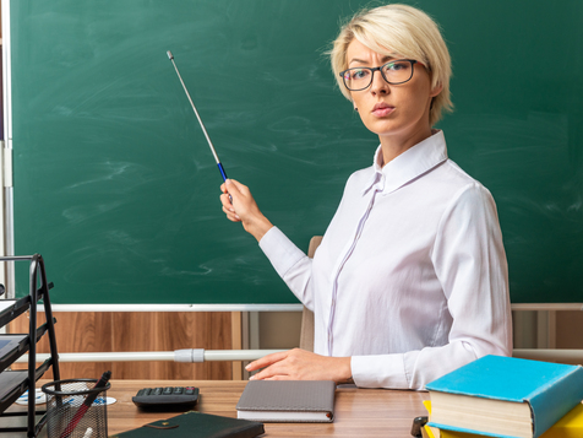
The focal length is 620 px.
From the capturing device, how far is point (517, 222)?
207 centimetres

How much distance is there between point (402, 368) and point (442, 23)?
1.29 meters

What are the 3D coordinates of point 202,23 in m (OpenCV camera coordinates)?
(-0.30, -0.65, 2.06)

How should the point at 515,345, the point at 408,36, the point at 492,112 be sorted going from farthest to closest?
the point at 515,345
the point at 492,112
the point at 408,36

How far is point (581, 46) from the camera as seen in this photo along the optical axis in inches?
78.9

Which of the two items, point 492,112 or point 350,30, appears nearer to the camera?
point 350,30

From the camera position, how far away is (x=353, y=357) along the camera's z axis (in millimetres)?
1190

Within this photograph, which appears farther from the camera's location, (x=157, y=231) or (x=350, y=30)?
(x=157, y=231)

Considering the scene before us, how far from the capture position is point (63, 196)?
2.10 metres

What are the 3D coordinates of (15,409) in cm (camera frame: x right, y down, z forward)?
(-48, 33, 108)

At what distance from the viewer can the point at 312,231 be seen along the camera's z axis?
2.11m

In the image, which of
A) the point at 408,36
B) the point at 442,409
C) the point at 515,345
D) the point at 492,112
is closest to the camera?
the point at 442,409

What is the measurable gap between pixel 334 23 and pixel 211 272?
935mm

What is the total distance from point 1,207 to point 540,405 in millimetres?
1918

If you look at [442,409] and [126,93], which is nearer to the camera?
[442,409]

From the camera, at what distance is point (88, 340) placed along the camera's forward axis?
2.41m

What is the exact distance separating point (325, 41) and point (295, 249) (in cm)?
78

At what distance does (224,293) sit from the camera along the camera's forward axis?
211 centimetres

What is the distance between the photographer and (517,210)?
2.06 meters

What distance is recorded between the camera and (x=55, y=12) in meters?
2.05

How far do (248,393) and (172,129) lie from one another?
1233mm

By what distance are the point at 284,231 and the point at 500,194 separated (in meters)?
0.74

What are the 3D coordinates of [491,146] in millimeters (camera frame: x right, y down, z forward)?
(671, -242, 2054)
